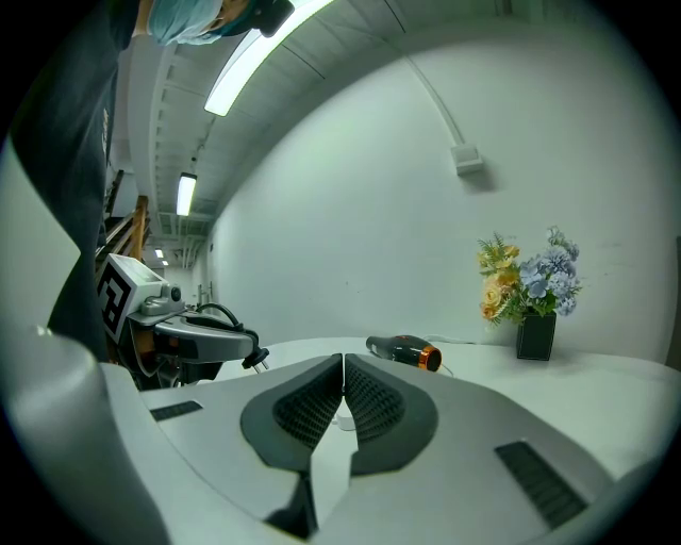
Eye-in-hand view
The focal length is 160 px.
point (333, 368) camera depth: 10.1 centimeters
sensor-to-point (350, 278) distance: 71.6 centimeters
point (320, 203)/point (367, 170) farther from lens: Point (320, 203)
